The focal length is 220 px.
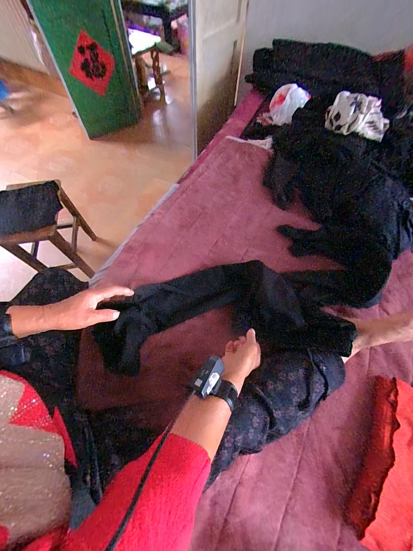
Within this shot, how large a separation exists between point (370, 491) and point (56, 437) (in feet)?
1.836

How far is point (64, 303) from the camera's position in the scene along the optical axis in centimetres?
37.1

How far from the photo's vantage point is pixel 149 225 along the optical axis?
2.348ft

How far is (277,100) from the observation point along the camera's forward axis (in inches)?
39.36

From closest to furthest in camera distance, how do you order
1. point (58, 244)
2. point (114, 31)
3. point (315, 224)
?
point (315, 224) < point (58, 244) < point (114, 31)

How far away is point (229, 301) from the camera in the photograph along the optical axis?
0.593 m

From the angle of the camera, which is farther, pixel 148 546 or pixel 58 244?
pixel 58 244

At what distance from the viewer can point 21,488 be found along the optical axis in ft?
0.668

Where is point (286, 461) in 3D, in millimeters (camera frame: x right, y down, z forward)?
(169, 390, 453)

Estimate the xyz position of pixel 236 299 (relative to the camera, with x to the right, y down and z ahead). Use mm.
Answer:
(84, 66, 595)

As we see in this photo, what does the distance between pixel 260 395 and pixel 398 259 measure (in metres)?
0.623

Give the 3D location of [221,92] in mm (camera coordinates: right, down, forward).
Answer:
(131, -1569, 1855)

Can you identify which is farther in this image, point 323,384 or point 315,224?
point 315,224

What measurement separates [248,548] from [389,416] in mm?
382

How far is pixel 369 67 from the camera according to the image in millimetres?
901

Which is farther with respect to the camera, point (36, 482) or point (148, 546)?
point (36, 482)

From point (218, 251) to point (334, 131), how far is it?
581 mm

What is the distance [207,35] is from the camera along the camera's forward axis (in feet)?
4.103

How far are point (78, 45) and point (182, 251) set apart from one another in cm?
207.8

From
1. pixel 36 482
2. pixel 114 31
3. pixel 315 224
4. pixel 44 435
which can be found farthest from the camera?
pixel 114 31

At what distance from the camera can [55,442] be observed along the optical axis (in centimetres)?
27.7

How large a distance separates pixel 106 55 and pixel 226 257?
2.261 meters

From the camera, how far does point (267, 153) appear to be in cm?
89.4
